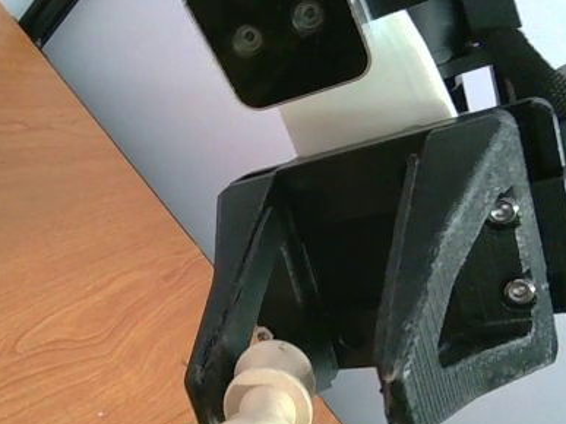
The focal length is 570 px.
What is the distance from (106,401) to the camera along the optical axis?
0.371 meters

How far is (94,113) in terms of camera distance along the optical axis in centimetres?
72.2

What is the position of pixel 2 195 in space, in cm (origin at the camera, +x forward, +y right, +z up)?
(43.3, -21.8, 1.3)

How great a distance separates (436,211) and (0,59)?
573 mm

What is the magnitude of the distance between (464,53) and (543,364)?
134mm

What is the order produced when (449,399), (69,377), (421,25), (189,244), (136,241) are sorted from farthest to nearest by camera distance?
(189,244) → (136,241) → (69,377) → (421,25) → (449,399)

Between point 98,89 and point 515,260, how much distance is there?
2.179 feet

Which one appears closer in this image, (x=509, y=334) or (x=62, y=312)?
(x=509, y=334)

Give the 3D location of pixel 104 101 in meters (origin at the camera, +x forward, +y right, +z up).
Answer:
(0.716, -0.224, 0.138)

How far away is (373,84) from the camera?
17.4 cm

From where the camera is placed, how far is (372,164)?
15.9 centimetres

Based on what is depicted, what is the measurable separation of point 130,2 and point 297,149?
579mm

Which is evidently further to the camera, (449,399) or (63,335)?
(63,335)

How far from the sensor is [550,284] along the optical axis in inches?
6.51

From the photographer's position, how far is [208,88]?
2.219ft

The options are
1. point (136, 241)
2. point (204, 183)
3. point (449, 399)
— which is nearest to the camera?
point (449, 399)

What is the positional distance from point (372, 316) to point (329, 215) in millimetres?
33

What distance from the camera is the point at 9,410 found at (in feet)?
1.016

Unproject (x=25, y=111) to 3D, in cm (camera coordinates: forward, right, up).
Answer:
(54.1, -24.7, 9.6)

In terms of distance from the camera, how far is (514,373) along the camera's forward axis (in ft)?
0.428

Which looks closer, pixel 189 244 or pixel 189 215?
pixel 189 244

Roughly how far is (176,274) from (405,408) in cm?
47.7

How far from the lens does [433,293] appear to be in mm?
105
